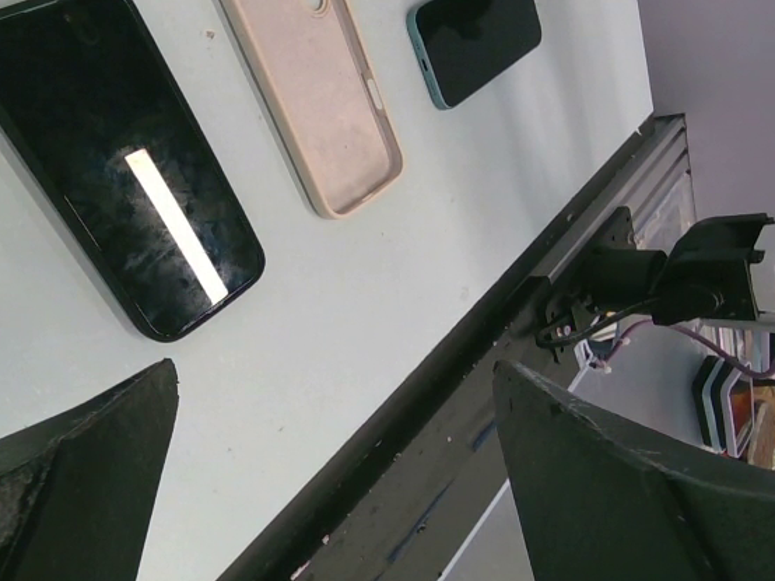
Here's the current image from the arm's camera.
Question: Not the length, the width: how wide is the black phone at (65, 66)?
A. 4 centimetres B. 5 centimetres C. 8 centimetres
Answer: C.

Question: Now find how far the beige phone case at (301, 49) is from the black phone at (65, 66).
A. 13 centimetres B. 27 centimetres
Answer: A.

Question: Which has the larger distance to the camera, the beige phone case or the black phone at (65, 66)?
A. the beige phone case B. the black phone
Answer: A.

